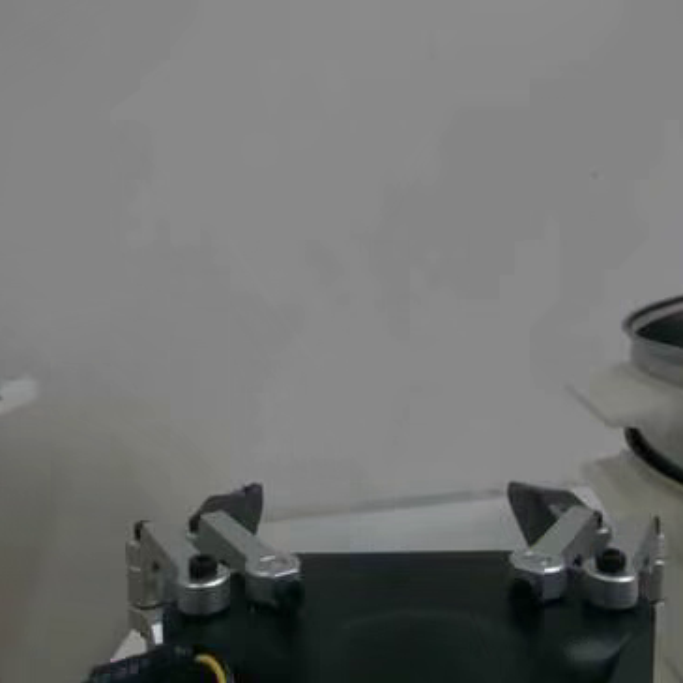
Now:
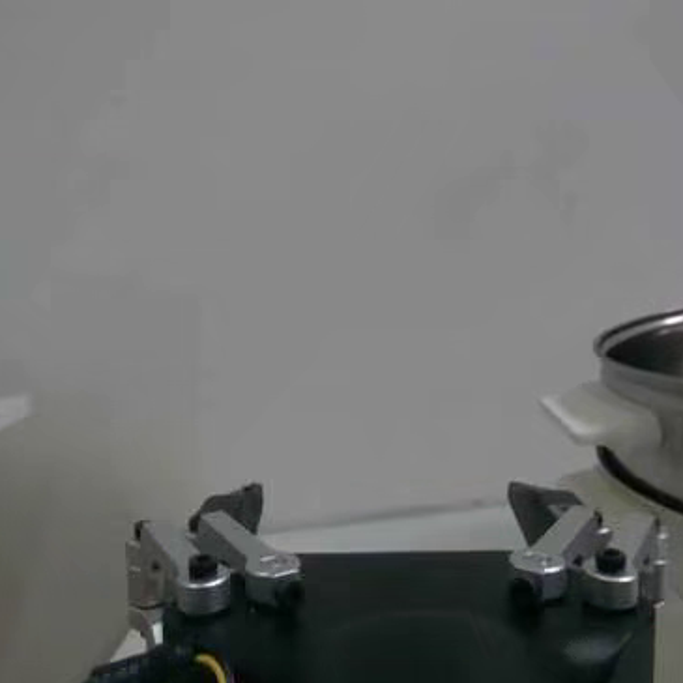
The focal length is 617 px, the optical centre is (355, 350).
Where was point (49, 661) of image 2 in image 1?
[61, 645]
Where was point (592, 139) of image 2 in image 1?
[618, 112]
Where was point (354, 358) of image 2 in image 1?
[369, 340]
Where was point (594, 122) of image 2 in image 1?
[620, 95]
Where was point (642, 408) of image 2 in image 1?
[678, 388]
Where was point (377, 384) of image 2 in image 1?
[392, 367]
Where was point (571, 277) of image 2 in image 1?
[594, 258]
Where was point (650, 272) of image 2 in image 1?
[677, 252]
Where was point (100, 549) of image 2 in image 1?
[110, 533]
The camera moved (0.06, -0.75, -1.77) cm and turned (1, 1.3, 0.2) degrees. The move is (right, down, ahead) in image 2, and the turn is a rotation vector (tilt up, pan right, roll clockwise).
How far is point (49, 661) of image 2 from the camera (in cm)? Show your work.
Match in image 1: (61, 645)
Lens distortion: small
With the camera's turn undone = (61, 645) rotated by (-1, -1.3, -0.2) degrees = (42, 663)
Parallax in x = 42 − 49 = -7 px, too small to triangulate
Estimated depth ≈ 75.8 cm
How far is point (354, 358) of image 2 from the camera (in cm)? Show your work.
Match in image 1: (369, 340)
Lens distortion: small
With the camera's turn undone = (369, 340) rotated by (-1, -1.3, -0.2) degrees = (355, 351)
Parallax in y = 351 − 358 = -7 px, too small to triangulate
Estimated depth ≈ 67.5 cm
